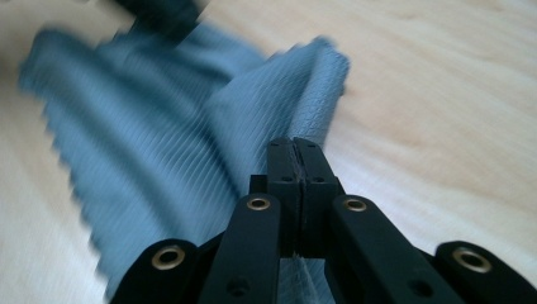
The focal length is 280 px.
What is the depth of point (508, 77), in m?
0.19
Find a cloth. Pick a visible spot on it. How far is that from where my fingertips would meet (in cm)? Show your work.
Where the fingertips would meet: at (289, 167), depth ≈ 11.2 cm
Cloth: at (157, 138), depth ≈ 14.7 cm
Ahead = object depth − fingertip depth = 14.7 − 11.2 = 3.5 cm
Right of the fingertips ≈ -6.8 cm
Down from the fingertips ≈ -1.4 cm
Total distance = √(ahead² + right² + down²) = √(3.5² + (-6.8)² + (-1.4)²) = 7.8 cm
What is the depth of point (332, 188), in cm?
7.9
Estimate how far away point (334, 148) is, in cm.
15.9
